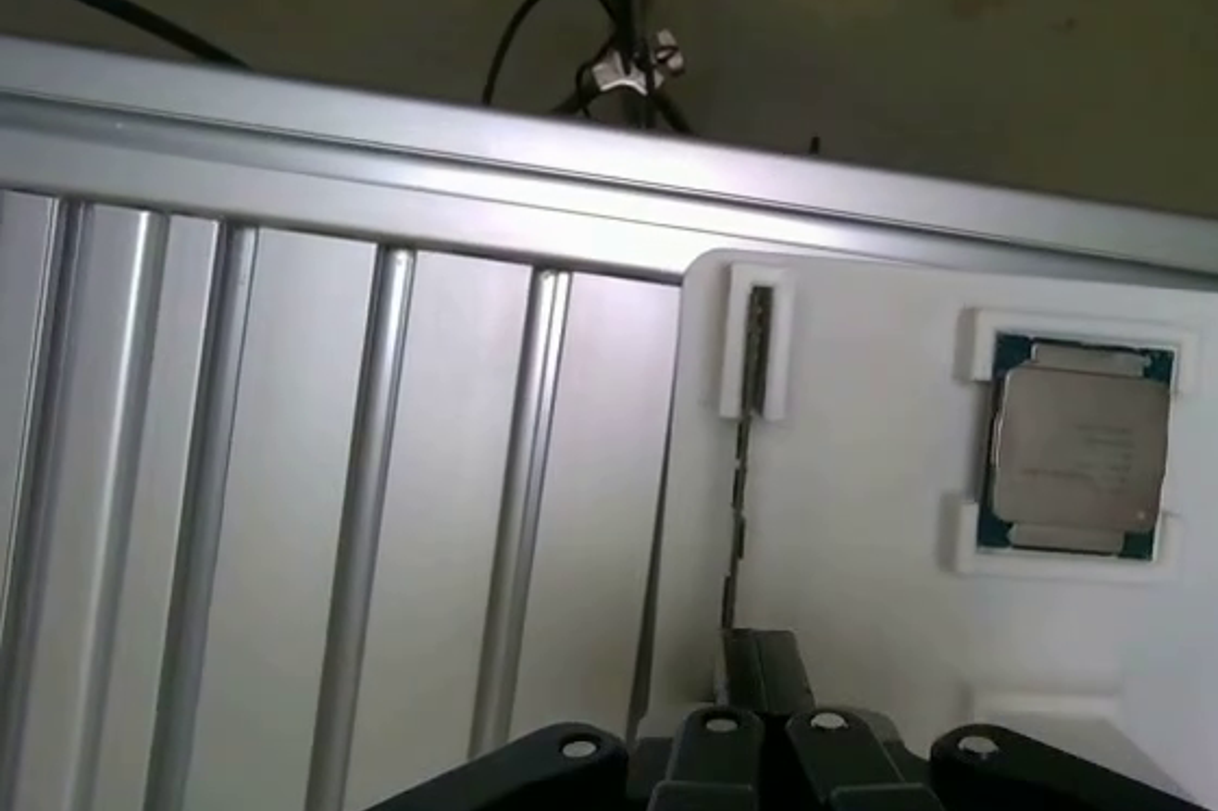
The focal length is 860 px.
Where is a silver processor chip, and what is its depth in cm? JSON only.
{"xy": [1079, 448], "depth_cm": 20.7}
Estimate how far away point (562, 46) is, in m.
1.07
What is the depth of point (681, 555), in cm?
21.7
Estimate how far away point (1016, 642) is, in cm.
21.9
